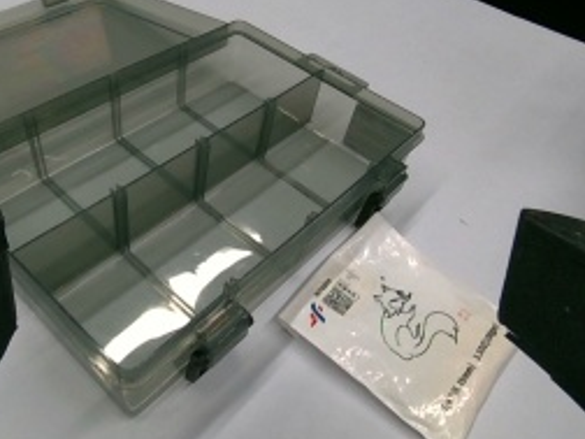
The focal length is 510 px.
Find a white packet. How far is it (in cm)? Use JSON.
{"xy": [407, 330], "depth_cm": 21.4}
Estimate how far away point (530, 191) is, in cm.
29.3
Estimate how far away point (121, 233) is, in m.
0.221
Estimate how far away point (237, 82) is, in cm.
32.6
